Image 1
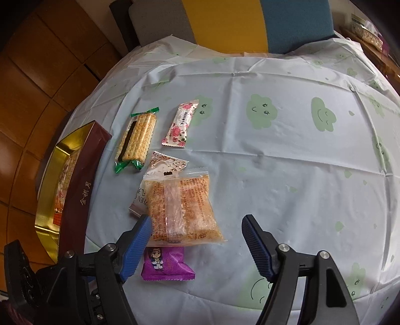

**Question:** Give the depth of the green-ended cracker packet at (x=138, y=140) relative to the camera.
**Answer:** approximately 0.208 meters

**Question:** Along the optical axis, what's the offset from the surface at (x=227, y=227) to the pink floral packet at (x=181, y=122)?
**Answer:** approximately 0.055 meters

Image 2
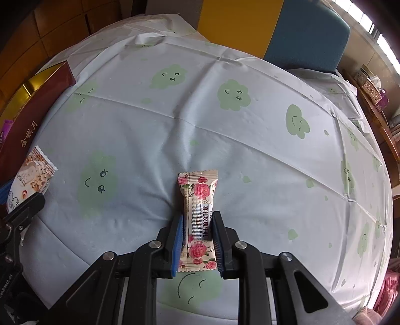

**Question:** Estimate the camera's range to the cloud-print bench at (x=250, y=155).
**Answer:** approximately 0.146 meters

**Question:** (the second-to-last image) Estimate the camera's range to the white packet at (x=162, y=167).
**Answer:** approximately 0.181 meters

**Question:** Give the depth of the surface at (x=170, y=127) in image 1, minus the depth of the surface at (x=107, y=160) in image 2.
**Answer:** 0.092 meters

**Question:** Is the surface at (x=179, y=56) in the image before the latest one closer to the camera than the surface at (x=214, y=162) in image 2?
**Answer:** no

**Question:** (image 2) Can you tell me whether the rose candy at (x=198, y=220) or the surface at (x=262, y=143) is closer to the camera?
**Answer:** the rose candy at (x=198, y=220)

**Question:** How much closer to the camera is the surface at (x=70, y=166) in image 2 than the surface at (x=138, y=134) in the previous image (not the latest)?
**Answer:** 0.089 meters

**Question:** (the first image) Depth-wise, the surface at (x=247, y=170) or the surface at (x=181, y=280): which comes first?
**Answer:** the surface at (x=181, y=280)

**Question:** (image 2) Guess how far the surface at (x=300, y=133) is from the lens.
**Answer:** approximately 0.166 meters

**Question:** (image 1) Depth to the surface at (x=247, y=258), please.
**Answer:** approximately 0.127 meters

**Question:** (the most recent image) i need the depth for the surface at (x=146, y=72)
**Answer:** approximately 0.180 meters

